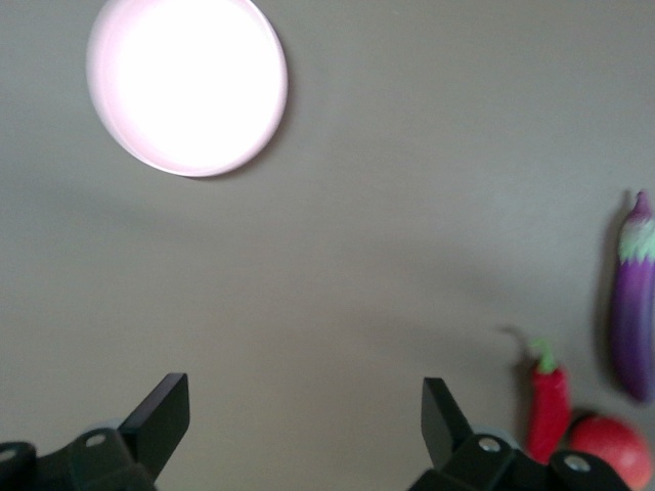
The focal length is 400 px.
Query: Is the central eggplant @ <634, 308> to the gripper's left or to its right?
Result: Right.
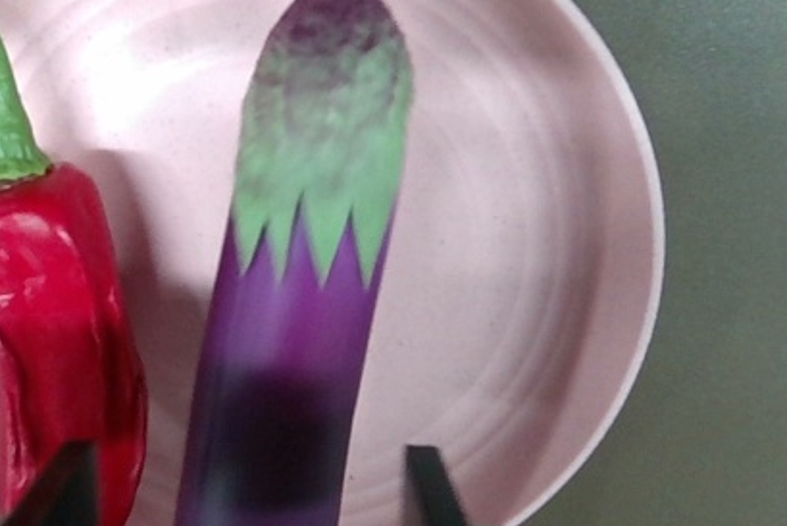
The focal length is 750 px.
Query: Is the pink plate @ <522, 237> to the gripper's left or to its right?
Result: Right.
